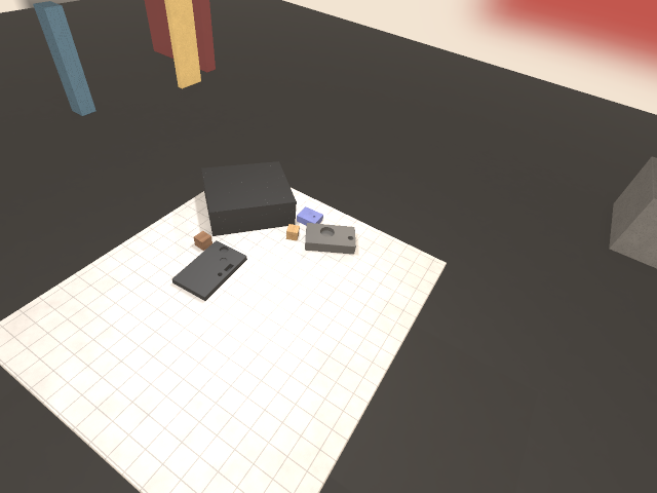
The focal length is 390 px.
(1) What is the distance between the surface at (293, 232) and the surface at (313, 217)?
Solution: 10.6 centimetres
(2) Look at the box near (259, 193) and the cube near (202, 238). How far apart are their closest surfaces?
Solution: 2.3 centimetres
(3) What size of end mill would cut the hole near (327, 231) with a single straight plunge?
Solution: 4.4 centimetres
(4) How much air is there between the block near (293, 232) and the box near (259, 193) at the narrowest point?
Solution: 2.6 centimetres
